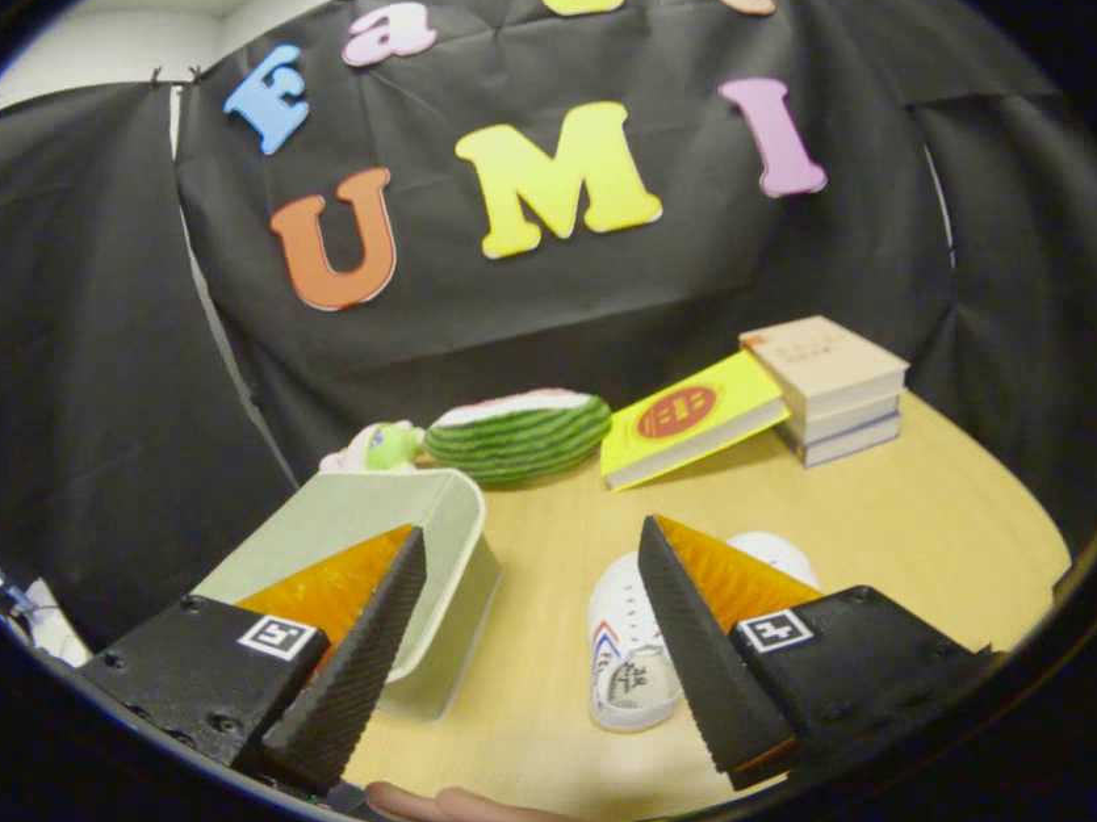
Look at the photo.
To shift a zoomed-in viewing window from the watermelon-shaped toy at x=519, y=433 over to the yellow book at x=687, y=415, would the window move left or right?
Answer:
right
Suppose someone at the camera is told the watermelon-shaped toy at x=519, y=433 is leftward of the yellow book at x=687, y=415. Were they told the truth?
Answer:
yes
